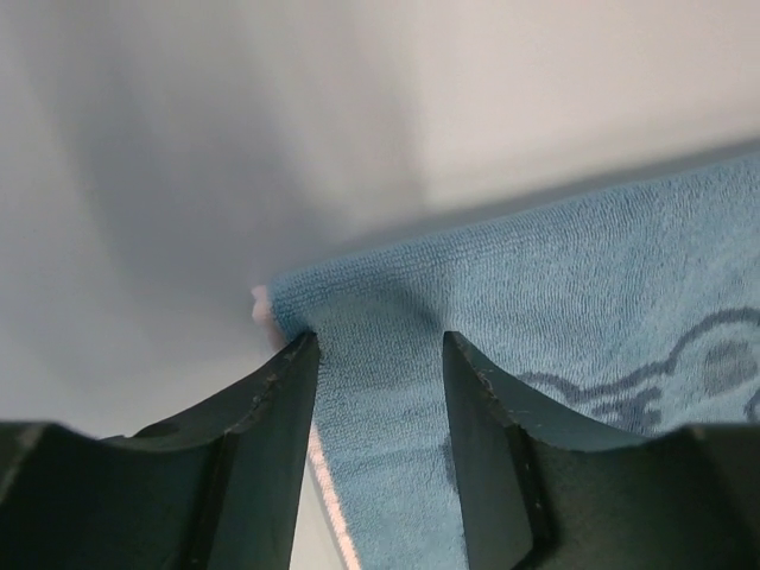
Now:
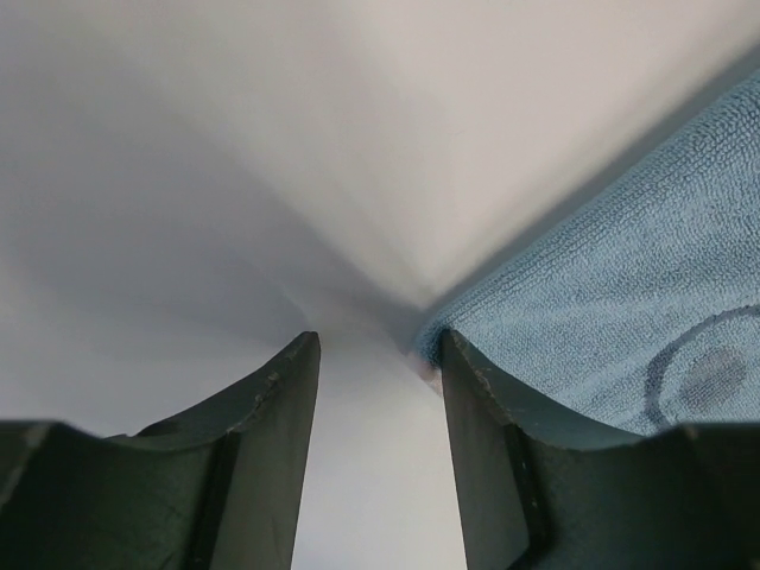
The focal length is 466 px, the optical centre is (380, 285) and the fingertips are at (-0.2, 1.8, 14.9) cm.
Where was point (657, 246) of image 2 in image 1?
[520, 285]
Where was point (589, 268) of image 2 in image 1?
[466, 277]
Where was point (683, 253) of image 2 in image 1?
[534, 303]
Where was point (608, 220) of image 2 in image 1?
[497, 237]
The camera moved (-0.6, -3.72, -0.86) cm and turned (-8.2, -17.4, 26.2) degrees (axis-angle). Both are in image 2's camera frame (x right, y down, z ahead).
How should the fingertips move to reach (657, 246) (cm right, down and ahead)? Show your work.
Match in image 1: (520, 285)
Lens distortion: small
Without the rotation = (520, 285) rotated by (8.2, 17.4, -26.2) degrees = (661, 106)
Parallax in y = 106 − 246 = -140 px
Pixels from centre = 106 − 285 = -179 px
Depth = (focal length × move down − pixels from centre × move ahead) / parallax = (466 × (-3.72) − (-179) × (-0.86)) / (-140) = (-1733.52 − 153.94) / (-140) = -1887.46 / (-140) = 13.5 cm
Right of the camera = (x − centre x) × depth / focal length = (657 − 380) × 13.5 / 466 = 8.0 cm
Down from the camera = (y − centre y) × depth / focal length = (246 − 285) × 13.5 / 466 = -1.1 cm
From the fingertips = (right, down, depth) − fingertips = (8.0, -1.1, 13.5) − (-0.2, 1.8, 14.9) = (8.2, -2.9, -1.4) cm
Between the fingers? no
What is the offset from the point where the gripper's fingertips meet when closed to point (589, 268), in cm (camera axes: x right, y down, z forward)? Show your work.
Match in image 1: (466, 277)
Lens distortion: small
Without the rotation = (466, 277) rotated by (8.2, 17.4, -26.2) degrees = (594, 130)
Parallax in y = 130 − 268 = -138 px
Pixels from centre = 130 − 285 = -155 px
Depth = (focal length × move down − pixels from centre × move ahead) / parallax = (466 × (-3.72) − (-155) × (-0.86)) / (-138) = (-1733.52 − 133.3) / (-138) = -1866.82 / (-138) = 13.5 cm
Right of the camera = (x − centre x) × depth / focal length = (589 − 380) × 13.5 / 466 = 6.1 cm
Down from the camera = (y − centre y) × depth / focal length = (268 − 285) × 13.5 / 466 = -0.5 cm
From the fingertips = (right, down, depth) − fingertips = (6.1, -0.5, 13.5) − (-0.2, 1.8, 14.9) = (6.3, -2.3, -1.4) cm
Between the fingers? no
